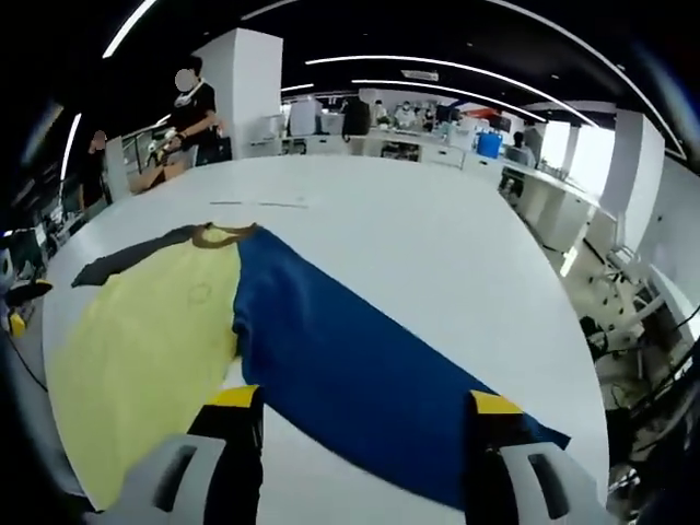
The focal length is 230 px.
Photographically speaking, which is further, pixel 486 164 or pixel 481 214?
pixel 486 164

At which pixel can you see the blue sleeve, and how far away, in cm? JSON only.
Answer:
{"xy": [350, 366], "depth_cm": 16.0}

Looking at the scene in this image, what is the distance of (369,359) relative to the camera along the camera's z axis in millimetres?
166

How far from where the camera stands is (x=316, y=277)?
0.805 feet

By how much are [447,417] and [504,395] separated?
5.7 cm

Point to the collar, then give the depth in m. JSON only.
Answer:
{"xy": [220, 232], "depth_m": 0.326}

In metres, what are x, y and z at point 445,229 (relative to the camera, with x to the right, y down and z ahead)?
(0.143, -0.090, 0.359)

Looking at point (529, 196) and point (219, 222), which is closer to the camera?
point (219, 222)

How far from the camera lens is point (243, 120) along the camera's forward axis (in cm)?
207.3

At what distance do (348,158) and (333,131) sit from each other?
5.253 ft

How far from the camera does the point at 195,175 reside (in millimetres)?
822

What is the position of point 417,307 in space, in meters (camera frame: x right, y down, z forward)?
(0.057, 0.024, 0.223)

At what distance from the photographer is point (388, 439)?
4.72 inches

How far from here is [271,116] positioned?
2.061 metres

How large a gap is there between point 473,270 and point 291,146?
2.991 m

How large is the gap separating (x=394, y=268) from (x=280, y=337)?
0.509 feet

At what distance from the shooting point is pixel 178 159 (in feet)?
3.392

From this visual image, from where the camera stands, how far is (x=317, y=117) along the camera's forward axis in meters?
1.969

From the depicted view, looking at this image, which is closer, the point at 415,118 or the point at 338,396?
the point at 338,396
